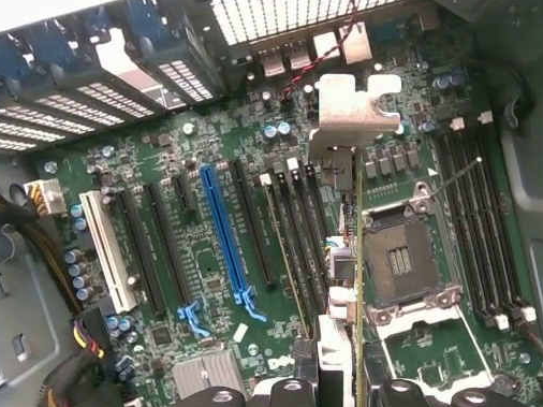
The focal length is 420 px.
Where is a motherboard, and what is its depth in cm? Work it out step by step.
Pixel: (210, 215)
Opposite edges: (81, 300), (511, 203)
Span in the image = sqrt((511 - 81)**2 + (300 - 203)**2) = 441 px
Physical span ~ 31.7 cm
Depth = focal length * physical span / span in the image = 420 * 31.7 / 441 = 30.2 cm
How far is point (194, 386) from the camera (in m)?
0.303
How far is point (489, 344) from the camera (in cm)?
31.6
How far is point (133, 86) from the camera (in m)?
0.222
